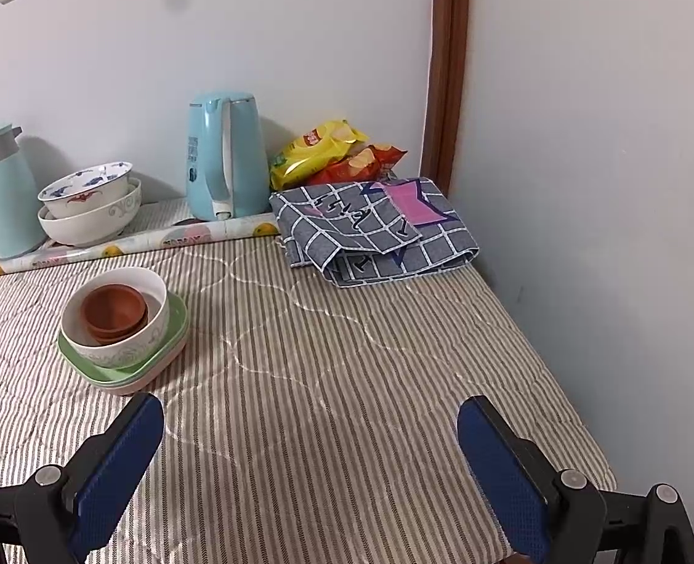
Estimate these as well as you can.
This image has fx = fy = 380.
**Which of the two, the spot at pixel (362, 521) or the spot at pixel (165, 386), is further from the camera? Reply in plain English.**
Looks like the spot at pixel (165, 386).

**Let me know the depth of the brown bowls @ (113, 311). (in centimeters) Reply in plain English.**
About 34.5 cm.

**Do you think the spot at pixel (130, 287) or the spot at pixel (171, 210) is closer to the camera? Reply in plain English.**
The spot at pixel (130, 287) is closer.

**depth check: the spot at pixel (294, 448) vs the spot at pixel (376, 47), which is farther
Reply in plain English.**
The spot at pixel (376, 47), it's more distant.

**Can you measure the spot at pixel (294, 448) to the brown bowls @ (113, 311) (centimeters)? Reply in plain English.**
I'd say 23.5 cm.

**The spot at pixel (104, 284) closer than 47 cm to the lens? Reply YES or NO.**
YES

